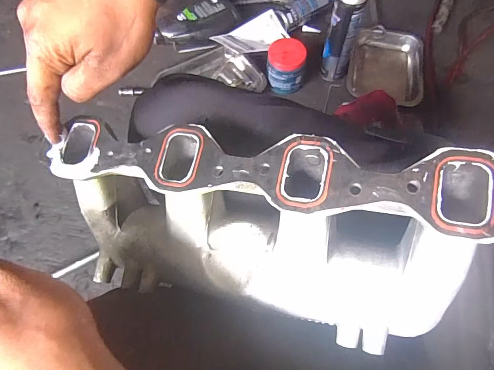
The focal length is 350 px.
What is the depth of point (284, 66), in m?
0.829
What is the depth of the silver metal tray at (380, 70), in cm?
92.5
